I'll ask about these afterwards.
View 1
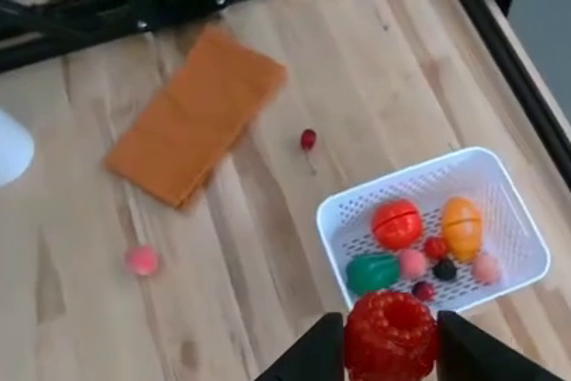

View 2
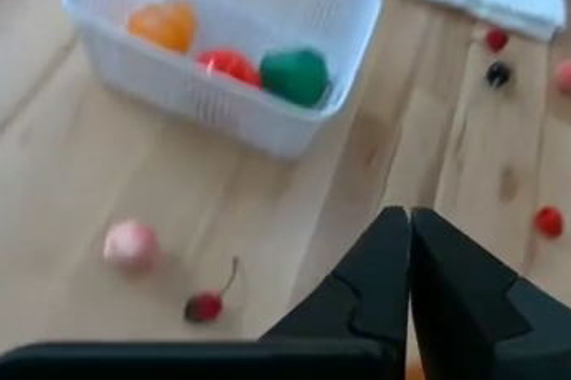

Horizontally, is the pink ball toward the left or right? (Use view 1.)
right

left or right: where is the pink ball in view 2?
left

